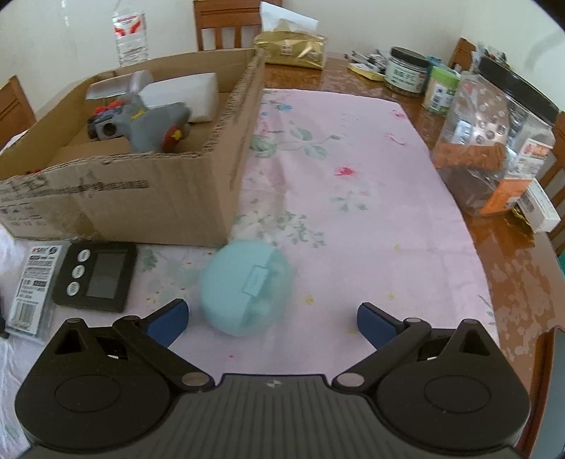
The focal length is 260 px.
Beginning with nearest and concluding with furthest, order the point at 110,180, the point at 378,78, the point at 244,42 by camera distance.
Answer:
the point at 110,180 → the point at 378,78 → the point at 244,42

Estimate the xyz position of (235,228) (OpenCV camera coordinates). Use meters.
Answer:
(-0.027, -0.009, 0.185)

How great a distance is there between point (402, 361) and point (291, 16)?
490mm

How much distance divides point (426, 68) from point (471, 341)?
448 mm

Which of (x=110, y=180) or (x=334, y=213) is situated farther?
(x=334, y=213)

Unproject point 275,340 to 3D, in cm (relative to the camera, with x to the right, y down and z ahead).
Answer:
(0.1, 5.6, 14.2)

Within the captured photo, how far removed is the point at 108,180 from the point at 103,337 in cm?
8.7

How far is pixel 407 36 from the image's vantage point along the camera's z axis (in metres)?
0.873

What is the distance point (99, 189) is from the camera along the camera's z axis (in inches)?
4.91

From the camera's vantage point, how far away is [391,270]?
0.552ft

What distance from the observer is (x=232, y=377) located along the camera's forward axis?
0.187 ft

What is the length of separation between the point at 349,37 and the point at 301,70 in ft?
2.994

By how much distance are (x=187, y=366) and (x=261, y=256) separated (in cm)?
9.5

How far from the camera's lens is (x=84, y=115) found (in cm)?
26.2

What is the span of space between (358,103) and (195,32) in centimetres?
102.8

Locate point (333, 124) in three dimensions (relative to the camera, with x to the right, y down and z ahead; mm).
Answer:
(68, -134, 273)

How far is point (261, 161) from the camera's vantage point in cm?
23.0

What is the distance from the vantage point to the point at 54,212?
5.57 inches

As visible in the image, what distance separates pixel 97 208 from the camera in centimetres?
13.8

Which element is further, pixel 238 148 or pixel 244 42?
pixel 244 42

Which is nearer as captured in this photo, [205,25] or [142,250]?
[142,250]

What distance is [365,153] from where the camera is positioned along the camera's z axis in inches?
9.55

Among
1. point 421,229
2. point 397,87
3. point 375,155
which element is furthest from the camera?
point 397,87
